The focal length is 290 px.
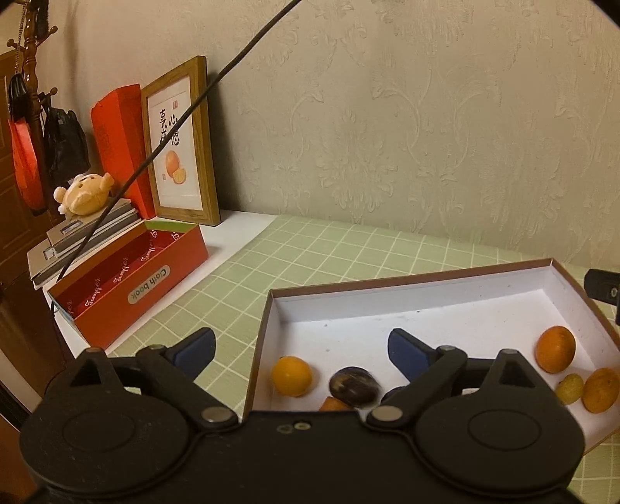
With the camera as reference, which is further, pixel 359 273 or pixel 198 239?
pixel 198 239

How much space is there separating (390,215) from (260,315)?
269 millimetres

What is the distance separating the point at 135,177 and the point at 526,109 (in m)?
0.512

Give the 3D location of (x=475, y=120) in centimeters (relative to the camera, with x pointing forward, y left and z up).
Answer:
(30.4, -23.0, 19.0)

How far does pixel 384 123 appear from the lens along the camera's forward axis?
37.7 cm

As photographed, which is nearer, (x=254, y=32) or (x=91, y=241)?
(x=254, y=32)

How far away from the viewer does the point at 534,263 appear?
25.2 cm

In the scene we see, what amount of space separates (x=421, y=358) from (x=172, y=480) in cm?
9.7

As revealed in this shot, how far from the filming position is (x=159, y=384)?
0.069 meters

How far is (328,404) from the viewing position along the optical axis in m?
0.193

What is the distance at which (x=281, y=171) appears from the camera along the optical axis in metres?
0.520

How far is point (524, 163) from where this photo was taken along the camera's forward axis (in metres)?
0.292

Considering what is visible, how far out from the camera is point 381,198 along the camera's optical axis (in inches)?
17.56

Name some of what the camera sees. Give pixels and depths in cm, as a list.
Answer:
- white table (248,229): 51.4 cm
- white box (437,325): 26.2 cm
- green checked cloth (333,263): 37.9 cm
- shallow white-lined cardboard box (446,280): 26.5 cm

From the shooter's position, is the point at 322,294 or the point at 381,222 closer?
the point at 322,294

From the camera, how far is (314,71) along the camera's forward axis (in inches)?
15.05

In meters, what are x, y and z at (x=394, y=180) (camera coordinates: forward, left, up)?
(0.417, -0.139, 0.126)

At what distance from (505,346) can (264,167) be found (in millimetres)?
491
